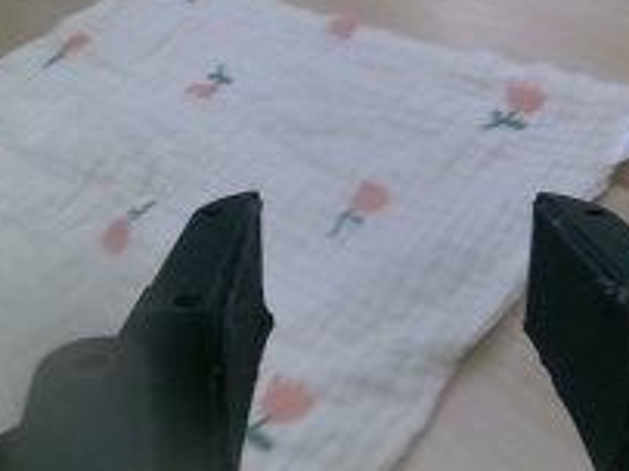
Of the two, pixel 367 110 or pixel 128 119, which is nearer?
pixel 367 110

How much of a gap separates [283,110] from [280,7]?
80mm

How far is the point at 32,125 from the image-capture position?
0.31 metres

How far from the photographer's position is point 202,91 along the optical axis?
303 millimetres

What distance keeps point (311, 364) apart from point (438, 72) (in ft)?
0.47

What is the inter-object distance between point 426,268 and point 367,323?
0.092ft

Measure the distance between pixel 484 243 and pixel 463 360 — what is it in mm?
45

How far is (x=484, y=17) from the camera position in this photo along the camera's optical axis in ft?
1.00

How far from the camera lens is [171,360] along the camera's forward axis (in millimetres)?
76

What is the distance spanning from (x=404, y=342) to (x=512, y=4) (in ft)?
0.60

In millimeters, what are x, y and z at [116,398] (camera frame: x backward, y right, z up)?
(-67, -19, -16)

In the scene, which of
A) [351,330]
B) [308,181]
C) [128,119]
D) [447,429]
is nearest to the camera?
[447,429]

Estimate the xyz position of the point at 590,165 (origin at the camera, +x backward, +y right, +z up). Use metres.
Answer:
(-0.239, 0.100, 0.025)

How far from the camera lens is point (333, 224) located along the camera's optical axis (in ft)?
0.79

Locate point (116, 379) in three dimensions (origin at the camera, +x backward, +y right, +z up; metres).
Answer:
(-0.070, -0.020, -0.015)

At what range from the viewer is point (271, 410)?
7.96 inches

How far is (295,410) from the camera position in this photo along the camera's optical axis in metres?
0.20

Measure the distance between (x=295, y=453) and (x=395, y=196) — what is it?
99 mm

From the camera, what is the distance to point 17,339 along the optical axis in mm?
233

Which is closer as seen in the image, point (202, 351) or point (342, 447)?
point (202, 351)

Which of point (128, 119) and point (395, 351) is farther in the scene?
point (128, 119)

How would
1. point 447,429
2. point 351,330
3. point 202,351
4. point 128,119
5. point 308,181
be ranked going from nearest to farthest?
1. point 202,351
2. point 447,429
3. point 351,330
4. point 308,181
5. point 128,119

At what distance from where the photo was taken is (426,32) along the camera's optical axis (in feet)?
0.99
